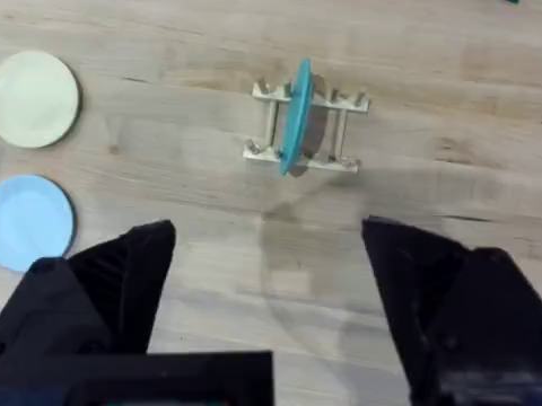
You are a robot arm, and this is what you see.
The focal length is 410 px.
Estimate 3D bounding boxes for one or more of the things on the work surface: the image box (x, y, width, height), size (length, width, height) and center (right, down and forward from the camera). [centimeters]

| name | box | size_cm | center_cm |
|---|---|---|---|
| light blue plate | [279, 59, 35, 116] | [10.4, 2.2, 11.6] | [2.6, -7.8, 40.8] |

